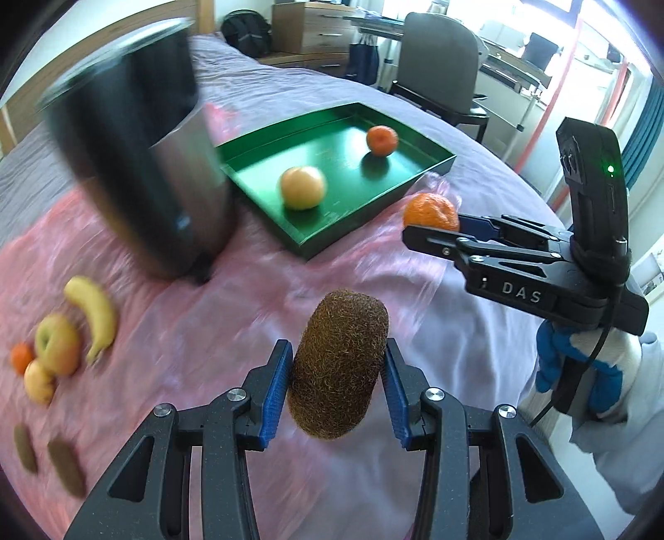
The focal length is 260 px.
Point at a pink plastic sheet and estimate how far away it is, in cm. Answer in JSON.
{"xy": [187, 342], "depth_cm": 19.0}
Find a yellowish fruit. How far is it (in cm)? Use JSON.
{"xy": [303, 186], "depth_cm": 25.5}
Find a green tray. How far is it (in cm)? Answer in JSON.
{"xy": [326, 139], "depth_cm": 36.3}
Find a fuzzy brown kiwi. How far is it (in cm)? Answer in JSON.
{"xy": [340, 355], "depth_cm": 9.3}
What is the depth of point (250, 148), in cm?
32.8
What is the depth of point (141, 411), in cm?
15.2
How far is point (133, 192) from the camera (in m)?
0.126
